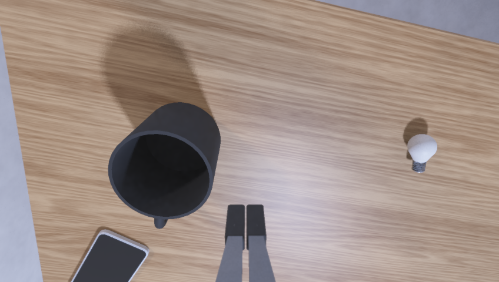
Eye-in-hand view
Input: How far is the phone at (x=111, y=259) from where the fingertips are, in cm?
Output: approx. 31.3 centimetres
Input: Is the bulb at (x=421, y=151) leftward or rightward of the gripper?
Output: right
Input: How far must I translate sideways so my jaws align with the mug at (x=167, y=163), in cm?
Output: left: 9.4 centimetres
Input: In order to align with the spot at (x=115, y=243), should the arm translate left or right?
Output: left
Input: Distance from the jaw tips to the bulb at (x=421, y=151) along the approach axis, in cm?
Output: approx. 13.6 centimetres
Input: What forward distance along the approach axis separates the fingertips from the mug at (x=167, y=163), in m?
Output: approx. 0.154 metres
